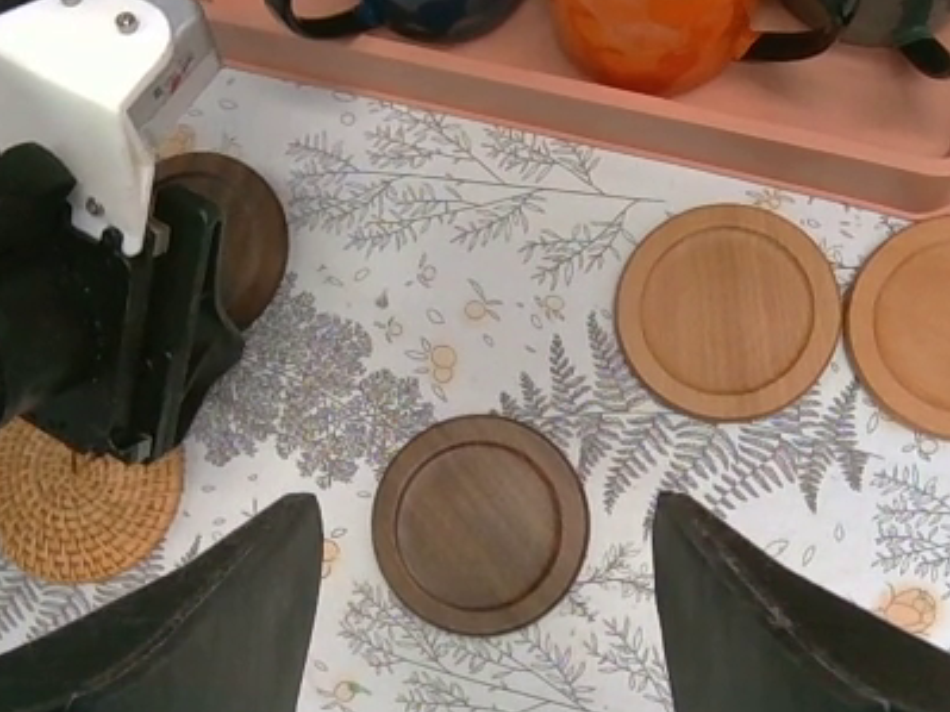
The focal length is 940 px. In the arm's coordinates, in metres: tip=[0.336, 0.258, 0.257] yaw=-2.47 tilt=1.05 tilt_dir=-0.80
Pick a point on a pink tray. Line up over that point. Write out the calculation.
Pink tray: pixel (565, 101)
Where the gripper would land: (587, 539)
Error right in the image ≈ -0.004 m
Error up in the image ≈ 0.172 m
Image right, in the arm's axes = (cos(yaw), sin(yaw)) = (cos(-2.47), sin(-2.47)) = (-0.783, -0.622)
Image up, in the arm's axes = (-sin(yaw), cos(yaw)) = (0.622, -0.783)
Move = error right · image right + error up · image up = -0.004 · (-0.783, -0.622) + 0.172 · (0.622, -0.783) = (0.110, -0.132) m
Target = tip + move = (0.336, 0.258) + (0.110, -0.132) = (0.446, 0.126) m
Length of the move = √(0.110² + (-0.132)²) = 0.172 m
Lined up to begin with (within 0.02 m)? 0.172 ≥ 0.02, so no
